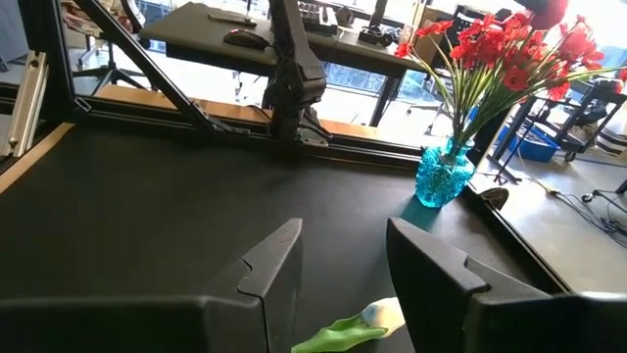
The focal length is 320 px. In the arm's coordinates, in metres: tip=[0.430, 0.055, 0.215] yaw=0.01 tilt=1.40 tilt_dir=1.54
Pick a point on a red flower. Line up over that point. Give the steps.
Red flower: at (516, 76)
Spot straight below the gripper: below the image
Offset right in the image ≈ 0.236 m
Offset up in the image ≈ 0.325 m
Image right, in the arm's axes = (cos(yaw), sin(yaw)) = (cos(0.01), sin(0.01)) = (1.000, 0.010)
Image up, in the arm's axes = (-sin(yaw), cos(yaw)) = (-0.010, 1.000)
Move = offset right * image right + offset up * image up = 0.236 * (1.000, 0.010) + 0.325 * (-0.010, 1.000) = (0.233, 0.327) m
Target = tip + move = (0.430, 0.055) + (0.233, 0.327) = (0.663, 0.382) m
Distance to move = sqrt(0.233^2 + 0.327^2) = 0.402 m
Lined up before moving (within 0.02 m)? 0.402 >= 0.02, so no
